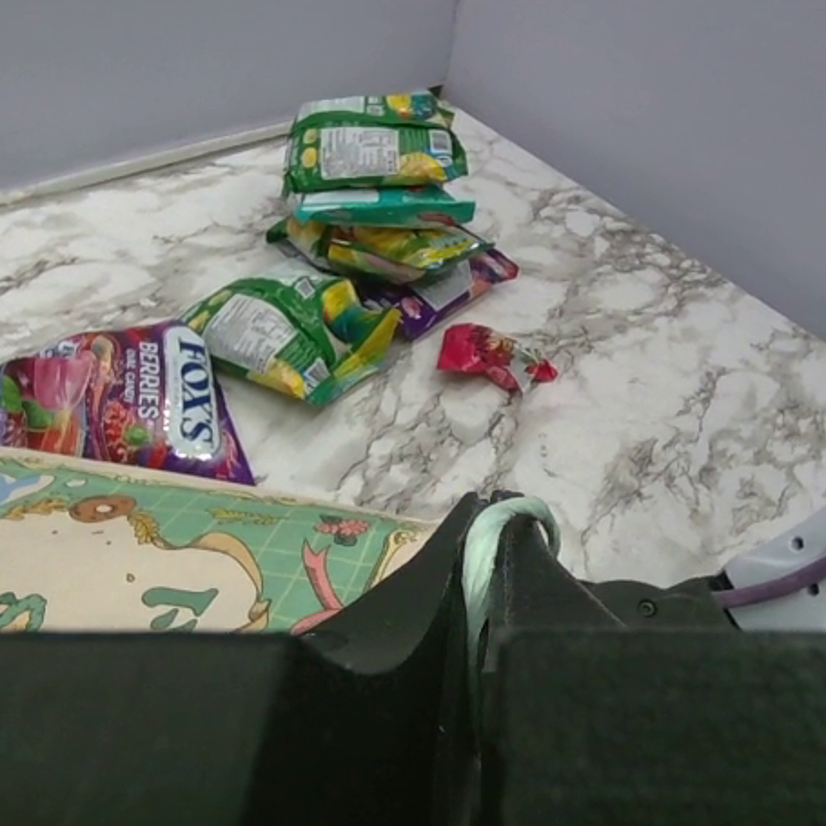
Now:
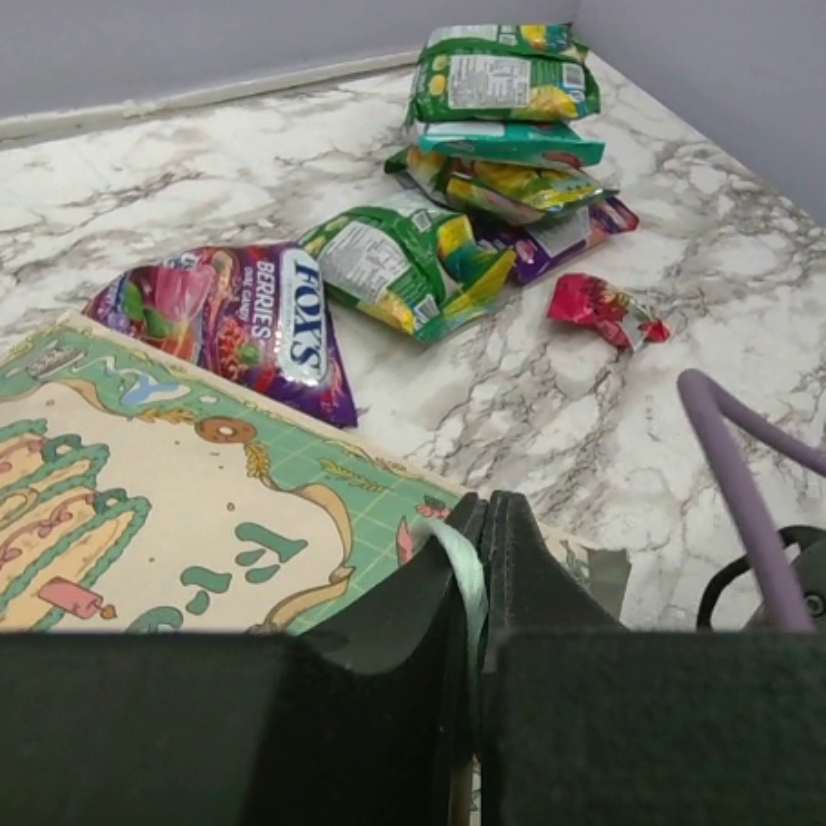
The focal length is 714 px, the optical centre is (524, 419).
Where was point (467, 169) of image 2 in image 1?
[346, 235]
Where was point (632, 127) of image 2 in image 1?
[508, 180]
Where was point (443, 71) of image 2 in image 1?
[314, 144]
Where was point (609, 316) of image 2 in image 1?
[496, 362]
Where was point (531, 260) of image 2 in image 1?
[417, 315]
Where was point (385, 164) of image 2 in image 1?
[267, 234]
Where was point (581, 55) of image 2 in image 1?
[447, 120]
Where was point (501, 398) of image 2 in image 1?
[399, 451]
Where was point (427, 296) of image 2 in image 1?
[317, 360]
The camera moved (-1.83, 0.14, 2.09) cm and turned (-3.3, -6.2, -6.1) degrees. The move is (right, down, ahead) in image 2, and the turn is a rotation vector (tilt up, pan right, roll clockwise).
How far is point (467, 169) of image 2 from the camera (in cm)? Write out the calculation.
Same point in image 1: (346, 235)
Lens distortion: small
With the camera's turn undone = (346, 235) rotated by (3.3, 6.2, 6.1) degrees = (446, 181)
Disparity in x = 446 - 467 = -21 px
Pixels from centre = 446 - 524 = -78 px
Depth = (focal length * move right - pixels from centre * move ahead) / disparity = (714 * (-1.83) - (-78) * 2.09) / (-21) = (-1306.62 - (-163.02)) / (-21) = -1143.6 / (-21) = 54.5 cm
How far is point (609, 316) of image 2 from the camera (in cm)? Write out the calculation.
Same point in image 1: (496, 362)
Lens distortion: small
With the camera's turn undone = (496, 362) rotated by (3.3, 6.2, 6.1) degrees = (582, 322)
Disparity in x = 582 - 609 = -27 px
Pixels from centre = 582 - 524 = 58 px
Depth = (focal length * move right - pixels from centre * move ahead) / disparity = (714 * (-1.83) - 58 * 2.09) / (-27) = (-1306.62 - 121.22) / (-27) = -1427.84 / (-27) = 52.9 cm
